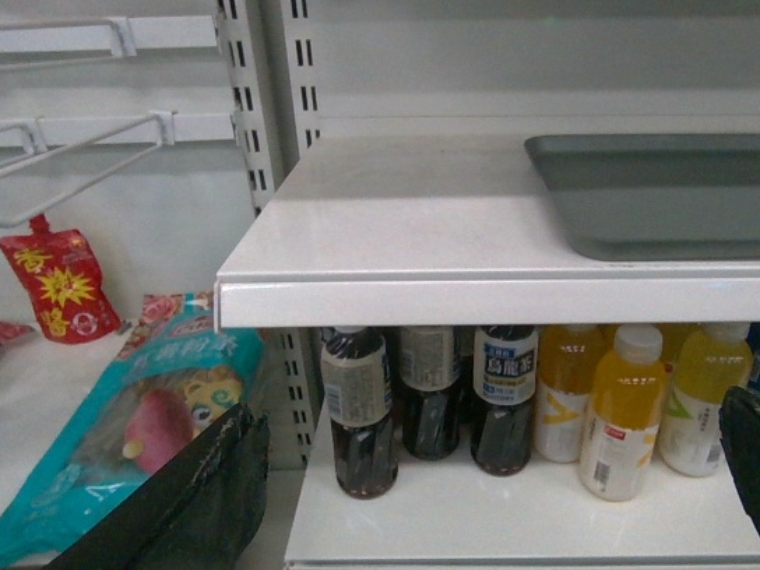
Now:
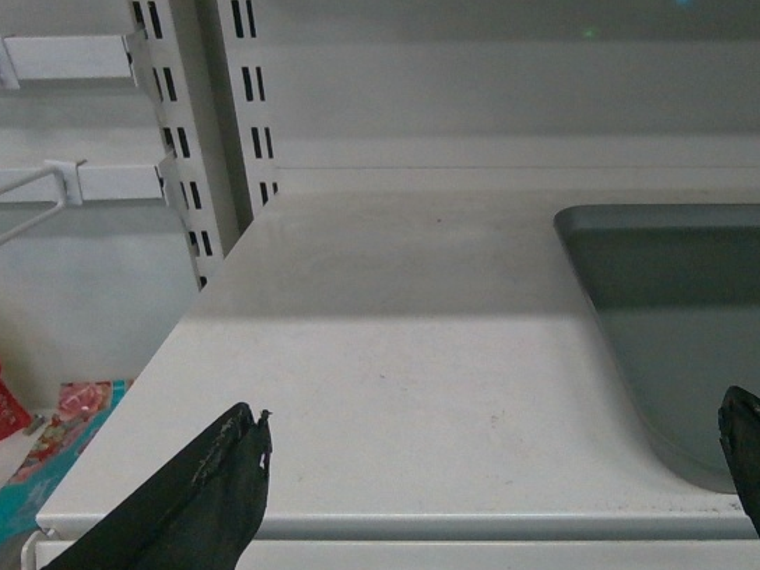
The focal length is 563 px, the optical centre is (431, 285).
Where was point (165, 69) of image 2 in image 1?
[238, 42]
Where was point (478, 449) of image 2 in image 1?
[468, 247]
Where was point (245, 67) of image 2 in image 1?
[298, 40]
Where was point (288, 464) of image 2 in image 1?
[354, 255]
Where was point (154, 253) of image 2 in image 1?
[222, 187]
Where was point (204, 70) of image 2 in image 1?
[265, 43]
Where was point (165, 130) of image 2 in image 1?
[235, 89]
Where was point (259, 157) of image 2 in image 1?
[306, 109]
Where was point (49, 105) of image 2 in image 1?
[151, 69]
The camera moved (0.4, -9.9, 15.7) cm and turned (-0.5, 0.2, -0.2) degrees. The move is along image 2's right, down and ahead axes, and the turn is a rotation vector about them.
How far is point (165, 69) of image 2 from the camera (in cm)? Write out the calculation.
In image 1: (238, 42)
Lens distortion: small
Corrected for the turn = (238, 42) rotated by (0.5, -0.2, 0.2) degrees = (236, 35)
Shift in x = 236 - 165 = 71 px
Pixels from centre = 236 - 431 = -195 px
Depth = (focal length * move right - pixels from centre * move ahead) / shift = (563 * 0.4 - (-195) * 15.7) / 71 = (225.2 - (-3061.5)) / 71 = 3286.7 / 71 = 46.3 cm
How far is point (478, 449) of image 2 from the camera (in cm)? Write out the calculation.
In image 1: (468, 247)
Lens distortion: small
Corrected for the turn = (468, 247) rotated by (0.5, -0.2, 0.2) degrees = (466, 242)
Shift in y = 242 - 449 = -207 px
Pixels from centre = 242 - 285 = -43 px
Depth = (focal length * move down - pixels from centre * move ahead) / shift = (563 * (-9.9) - (-43) * 15.7) / (-207) = (-5573.7 - (-675.1)) / (-207) = -4898.6 / (-207) = 23.7 cm
